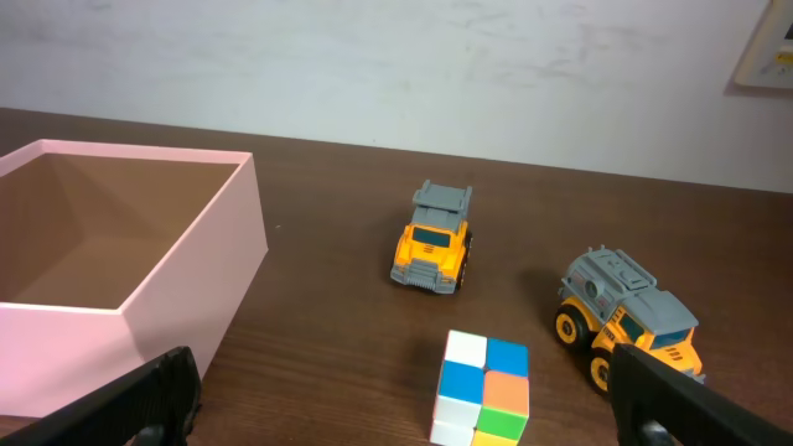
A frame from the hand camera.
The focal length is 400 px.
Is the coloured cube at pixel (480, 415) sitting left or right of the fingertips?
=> right
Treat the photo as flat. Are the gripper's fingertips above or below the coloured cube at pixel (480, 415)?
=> above
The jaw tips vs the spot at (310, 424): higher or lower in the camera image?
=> higher
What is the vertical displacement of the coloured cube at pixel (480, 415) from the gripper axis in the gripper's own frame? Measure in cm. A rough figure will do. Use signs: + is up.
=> -12
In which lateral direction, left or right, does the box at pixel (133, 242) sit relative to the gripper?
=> left
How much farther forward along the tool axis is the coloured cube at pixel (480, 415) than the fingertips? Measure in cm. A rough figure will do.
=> 8
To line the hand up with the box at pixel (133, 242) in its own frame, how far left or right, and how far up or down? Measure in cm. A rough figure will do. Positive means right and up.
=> -26, -11
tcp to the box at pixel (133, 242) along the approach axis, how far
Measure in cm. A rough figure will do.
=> 28
